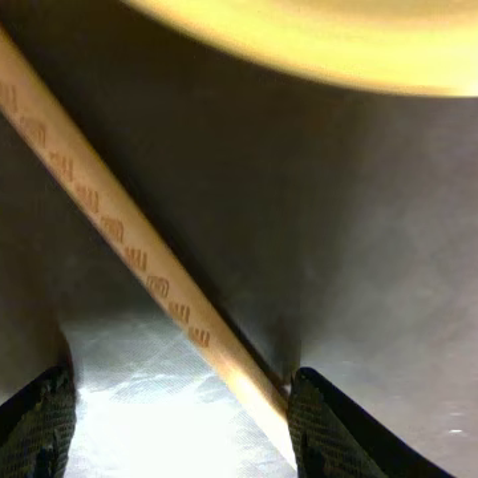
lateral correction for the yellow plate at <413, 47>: Right: 4.3 centimetres
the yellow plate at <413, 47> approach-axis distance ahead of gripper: 1.3 centimetres
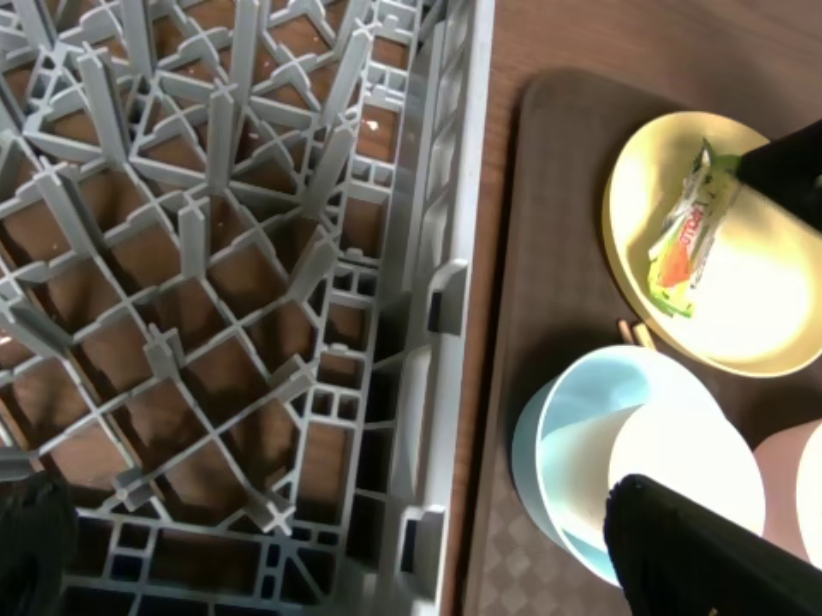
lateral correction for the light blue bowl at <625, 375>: Right: 16.0 centimetres
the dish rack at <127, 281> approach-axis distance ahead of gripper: 19.3 centimetres
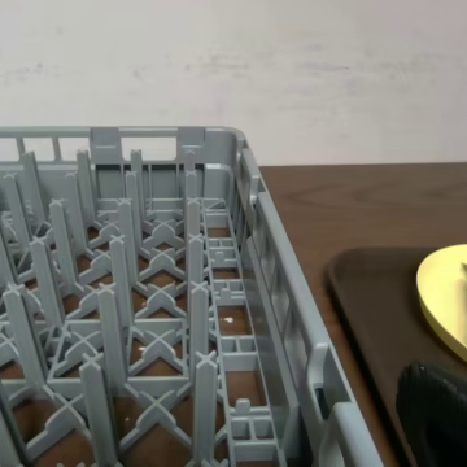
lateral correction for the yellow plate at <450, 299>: Right: 22.2 centimetres
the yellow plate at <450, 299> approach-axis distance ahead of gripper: 22.9 centimetres
